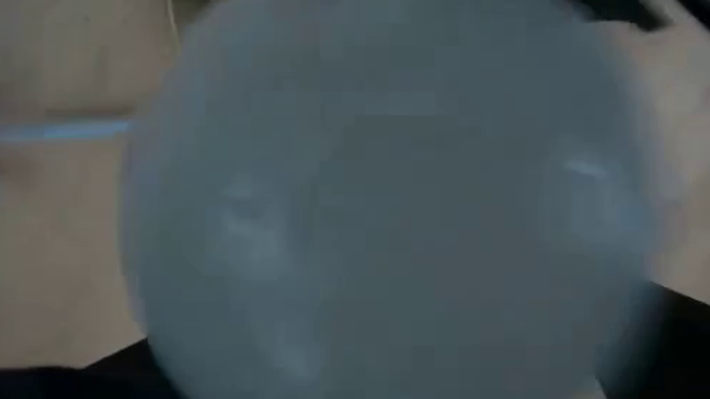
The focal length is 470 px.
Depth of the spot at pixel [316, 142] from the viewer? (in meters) Roughly 0.067 meters from the viewpoint.
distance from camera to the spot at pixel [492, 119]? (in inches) The depth is 2.7 inches.
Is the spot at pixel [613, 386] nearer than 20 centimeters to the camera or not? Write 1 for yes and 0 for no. 1
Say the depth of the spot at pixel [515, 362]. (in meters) Looks like 0.072 meters.
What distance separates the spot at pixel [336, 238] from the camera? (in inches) Its depth is about 2.7 inches.
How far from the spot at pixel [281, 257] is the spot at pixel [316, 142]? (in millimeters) It comes to 17 millimeters.
